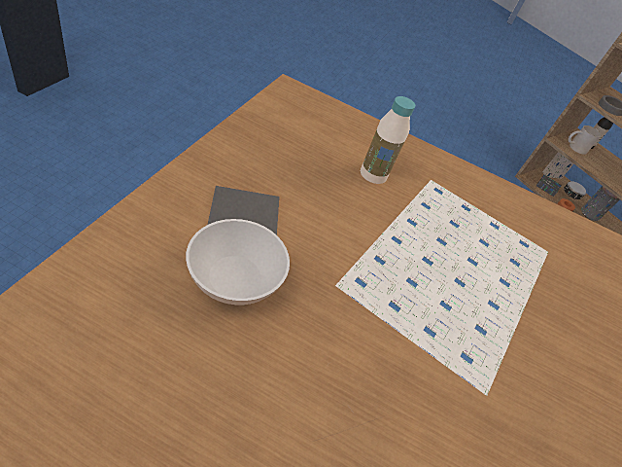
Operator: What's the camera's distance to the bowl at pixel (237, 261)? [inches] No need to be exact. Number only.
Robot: 22
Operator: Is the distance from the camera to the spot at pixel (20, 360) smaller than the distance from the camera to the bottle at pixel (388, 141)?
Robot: Yes.
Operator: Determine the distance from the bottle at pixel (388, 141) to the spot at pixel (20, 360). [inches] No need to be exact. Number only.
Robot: 20
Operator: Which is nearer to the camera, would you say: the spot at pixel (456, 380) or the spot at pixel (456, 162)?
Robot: spot at pixel (456, 380)
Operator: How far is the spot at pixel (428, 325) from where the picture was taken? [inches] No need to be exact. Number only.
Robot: 22
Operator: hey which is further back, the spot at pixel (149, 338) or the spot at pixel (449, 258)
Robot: spot at pixel (449, 258)
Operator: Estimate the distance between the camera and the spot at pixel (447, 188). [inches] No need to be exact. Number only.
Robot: 30
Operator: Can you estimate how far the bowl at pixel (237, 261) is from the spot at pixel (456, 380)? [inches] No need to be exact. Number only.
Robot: 11
